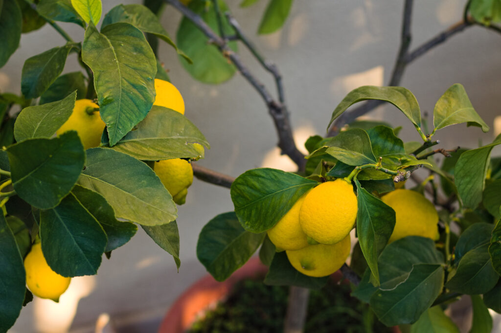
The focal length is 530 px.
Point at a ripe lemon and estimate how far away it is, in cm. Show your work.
Position in the image: (320, 257)
Opposite edges: (290, 264), (349, 251)
Apparent size = √((349 − 290)² + (264 − 251)²) = 60 px
Physical size ≈ 6.1 cm
Distance from the camera = focal length × physical size / apparent size = 530 × 6.1 / 60 = 53.9 cm
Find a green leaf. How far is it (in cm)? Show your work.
Position in the image: (121, 76)
Opposite edges: (113, 23), (127, 131)
Apparent size = √((127 − 113)² + (131 − 23)²) = 109 px
Physical size ≈ 10.6 cm
Distance from the camera = focal length × physical size / apparent size = 530 × 10.6 / 109 = 51.5 cm
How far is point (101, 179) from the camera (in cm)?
47.7
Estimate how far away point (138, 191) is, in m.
0.472
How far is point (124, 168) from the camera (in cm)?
47.7
